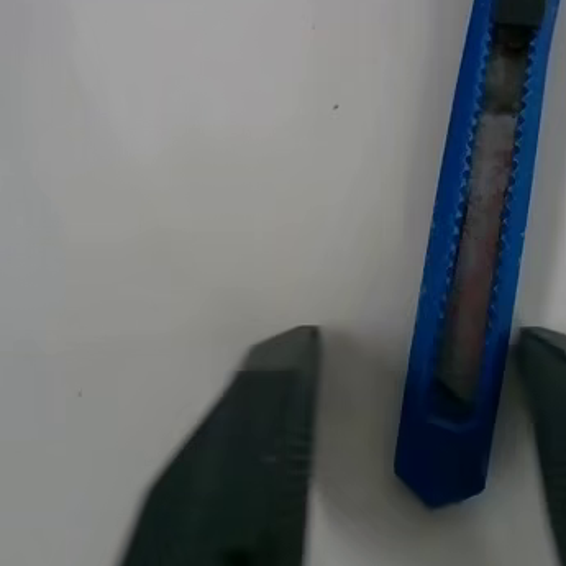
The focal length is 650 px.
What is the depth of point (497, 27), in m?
0.103
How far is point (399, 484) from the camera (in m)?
0.097
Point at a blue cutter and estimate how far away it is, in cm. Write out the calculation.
Position in the image: (466, 304)
Endpoints: (436, 192), (527, 206)
Apparent size = √((527 - 436)² + (206 - 192)²) = 92 px
Actual size ≈ 1.4 cm
Distance = focal length × actual size / apparent size = 650 × 1.4 / 92 = 9.9 cm
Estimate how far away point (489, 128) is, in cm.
10.1
